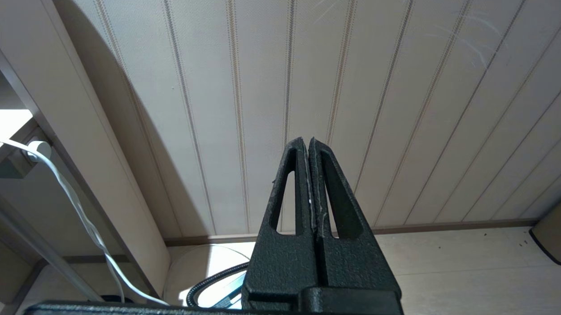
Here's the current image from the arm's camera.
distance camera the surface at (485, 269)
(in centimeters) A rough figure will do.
117 cm
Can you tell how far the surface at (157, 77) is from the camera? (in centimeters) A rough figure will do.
69 cm
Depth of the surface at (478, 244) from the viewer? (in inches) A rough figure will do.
49 in
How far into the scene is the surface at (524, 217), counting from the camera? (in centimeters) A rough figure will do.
130 cm
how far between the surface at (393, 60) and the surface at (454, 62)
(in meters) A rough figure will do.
0.16 m
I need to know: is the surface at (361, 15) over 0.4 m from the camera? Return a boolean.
true
